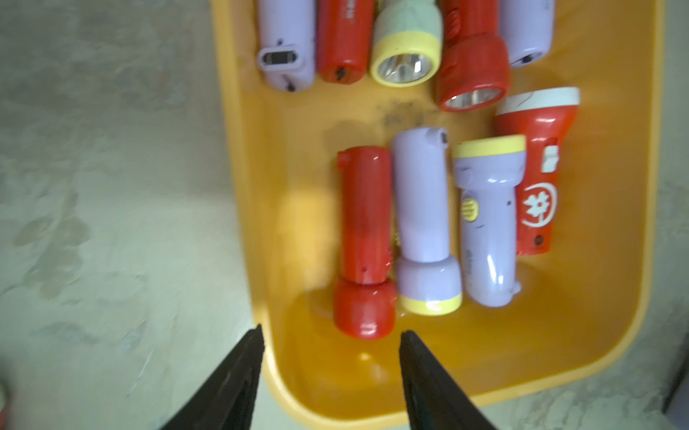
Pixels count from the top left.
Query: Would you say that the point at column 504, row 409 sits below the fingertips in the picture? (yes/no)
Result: Yes.
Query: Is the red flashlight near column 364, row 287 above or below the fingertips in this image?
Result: The red flashlight near column 364, row 287 appears above the fingertips in the image.
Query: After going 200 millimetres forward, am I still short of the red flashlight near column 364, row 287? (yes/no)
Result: No
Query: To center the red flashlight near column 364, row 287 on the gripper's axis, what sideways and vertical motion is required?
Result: Go 0.021 metres right and 0.033 metres down.
